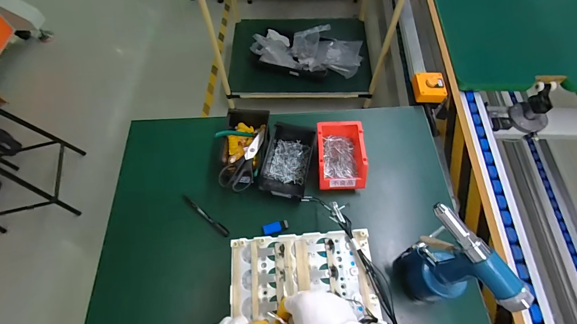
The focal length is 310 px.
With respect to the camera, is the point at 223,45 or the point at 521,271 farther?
the point at 223,45

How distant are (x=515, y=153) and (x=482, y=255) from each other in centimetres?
116.6

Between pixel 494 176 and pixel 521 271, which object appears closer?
pixel 521 271

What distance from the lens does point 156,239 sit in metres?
0.752

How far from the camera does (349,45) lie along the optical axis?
1.830 m

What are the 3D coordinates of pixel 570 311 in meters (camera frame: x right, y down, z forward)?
(0.963, 0.512, 1.046)

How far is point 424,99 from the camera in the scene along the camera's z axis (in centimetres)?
86.6

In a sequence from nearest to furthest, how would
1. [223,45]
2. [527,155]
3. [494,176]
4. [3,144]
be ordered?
[494,176], [527,155], [3,144], [223,45]

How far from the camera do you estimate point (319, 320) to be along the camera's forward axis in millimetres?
397

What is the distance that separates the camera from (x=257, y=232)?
76.0 cm

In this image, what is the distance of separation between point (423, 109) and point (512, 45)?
0.929 metres

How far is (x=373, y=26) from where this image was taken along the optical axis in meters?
2.172

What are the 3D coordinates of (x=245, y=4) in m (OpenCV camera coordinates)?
(-0.364, -1.329, 2.574)

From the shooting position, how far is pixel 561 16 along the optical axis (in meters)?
1.196

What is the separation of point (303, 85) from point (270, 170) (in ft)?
3.865

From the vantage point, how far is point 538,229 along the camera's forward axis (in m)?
1.214

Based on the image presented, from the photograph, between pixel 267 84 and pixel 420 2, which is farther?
pixel 267 84

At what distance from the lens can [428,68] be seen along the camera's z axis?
1.078 metres

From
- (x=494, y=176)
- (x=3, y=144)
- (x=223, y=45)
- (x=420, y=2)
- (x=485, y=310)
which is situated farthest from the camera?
(x=223, y=45)

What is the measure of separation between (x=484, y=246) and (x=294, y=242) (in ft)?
0.931

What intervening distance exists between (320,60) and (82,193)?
1.579m

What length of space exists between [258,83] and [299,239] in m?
1.479

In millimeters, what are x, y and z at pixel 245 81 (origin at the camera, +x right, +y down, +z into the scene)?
(-259, -493, 1858)
